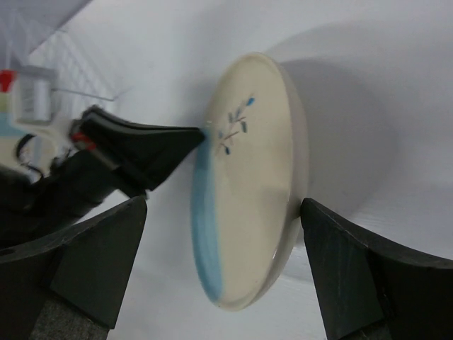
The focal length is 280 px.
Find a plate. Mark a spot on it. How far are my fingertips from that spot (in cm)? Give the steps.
Where the fingertips would meet: pixel (222, 203), depth ≈ 14.9 cm
Plate: pixel (250, 173), depth ≈ 20.4 cm
Forward = object depth − fingertip depth = 20.4 − 14.9 = 5.5 cm
Right of the fingertips ≈ 1.9 cm
Down from the fingertips ≈ -1.5 cm
Straight-line distance = √(forward² + right² + down²) = √(5.5² + 1.9² + (-1.5)²) = 6.0 cm
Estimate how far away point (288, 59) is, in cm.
24.6
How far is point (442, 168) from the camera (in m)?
0.181
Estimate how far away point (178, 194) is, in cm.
37.3
